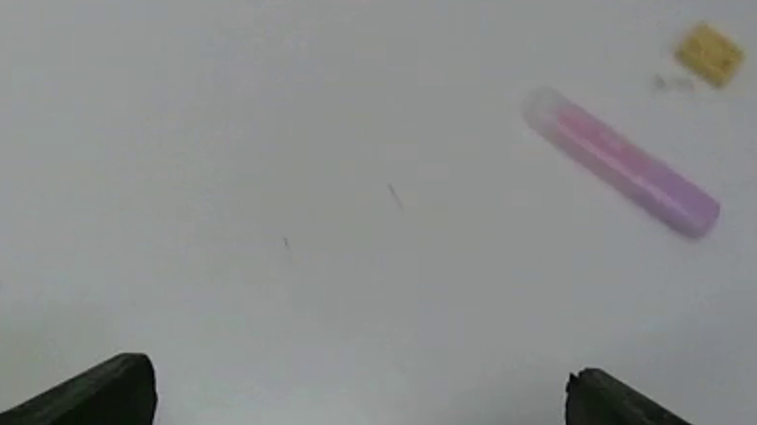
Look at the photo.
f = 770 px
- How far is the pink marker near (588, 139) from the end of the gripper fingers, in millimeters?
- 316 mm
